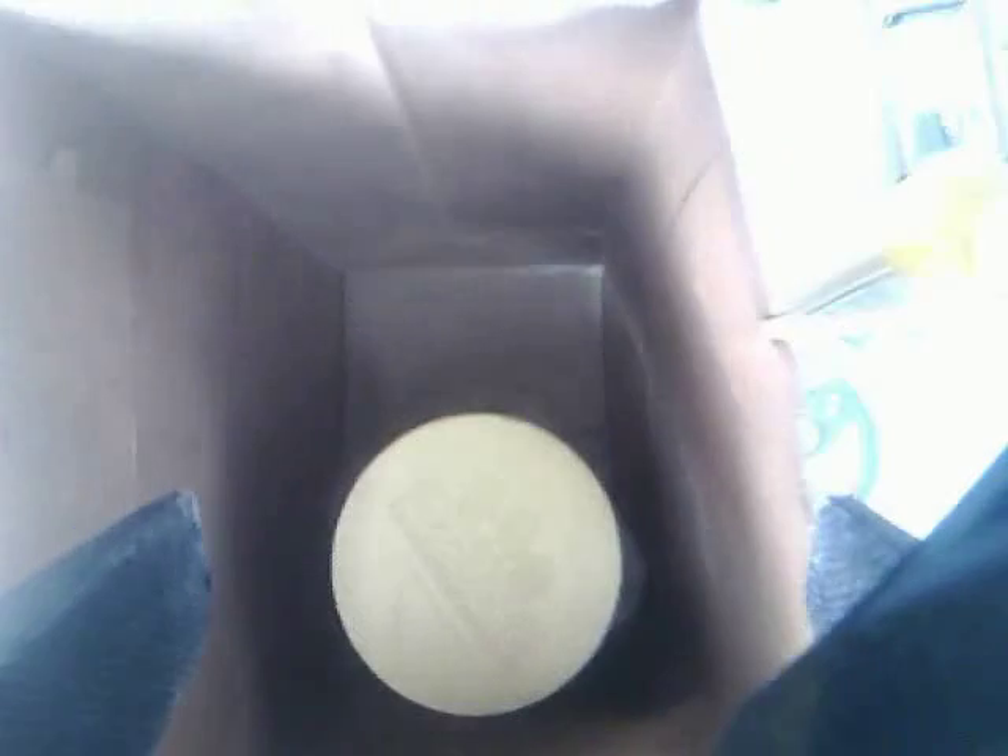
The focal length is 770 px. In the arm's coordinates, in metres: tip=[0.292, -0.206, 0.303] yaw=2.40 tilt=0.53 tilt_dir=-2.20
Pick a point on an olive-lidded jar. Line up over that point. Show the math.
Olive-lidded jar: pixel (474, 559)
Spot straight below the gripper: (534, 509)
Gap right in the picture ≈ -0.019 m
Gap up in the picture ≈ -0.016 m
Picture right, in the arm's axes = (cos(yaw), sin(yaw)) = (cos(2.40), sin(2.40)) = (-0.737, 0.675)
Picture up, in the arm's axes = (-sin(yaw), cos(yaw)) = (-0.675, -0.737)
Move = gap right × picture right + gap up × picture up = -0.019 × (-0.737, 0.675) + (-0.016) × (-0.675, -0.737) = (0.025, -0.001) m
Goal = tip + move = (0.292, -0.206) + (0.025, -0.001) = (0.317, -0.207) m
Length of the move = √(0.025² + (-0.001)²) = 0.025 m
Lined up to begin with (within 0.02 m)? 0.025 ≥ 0.02, so no
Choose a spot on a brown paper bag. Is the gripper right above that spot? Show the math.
Brown paper bag: pixel (205, 315)
Spot straight below the gripper: (534, 509)
Gap right in the picture ≈ -0.107 m
Gap up in the picture ≈ 0.062 m
Picture right, in the arm's axes = (cos(yaw), sin(yaw)) = (cos(2.40), sin(2.40)) = (-0.737, 0.675)
Picture up, in the arm's axes = (-sin(yaw), cos(yaw)) = (-0.675, -0.737)
Move = gap right × picture right + gap up × picture up = -0.107 × (-0.737, 0.675) + 0.062 × (-0.675, -0.737) = (0.037, -0.118) m
Goal = tip + move = (0.292, -0.206) + (0.037, -0.118) = (0.329, -0.324) m
Length of the move = √(0.037² + (-0.118)²) = 0.124 m
Lined up (within 0.02 m)? 0.124 ≥ 0.02, so no
